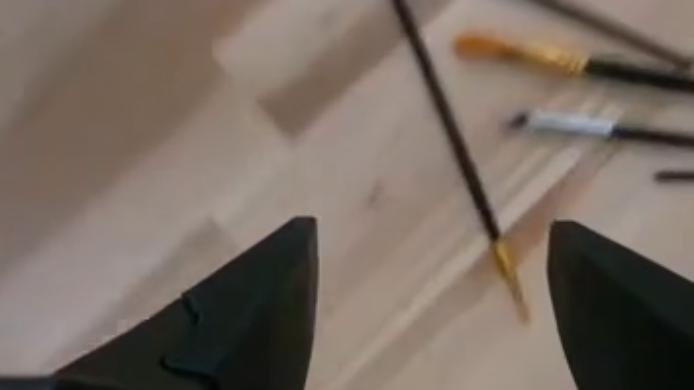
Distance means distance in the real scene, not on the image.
Going straight from point (6,42) to point (342,251) covers 14 cm.
Going straight from point (422,71) to point (220,206) covers 9 cm.
Going straight from point (210,355) to point (159,191) covers 17 cm.
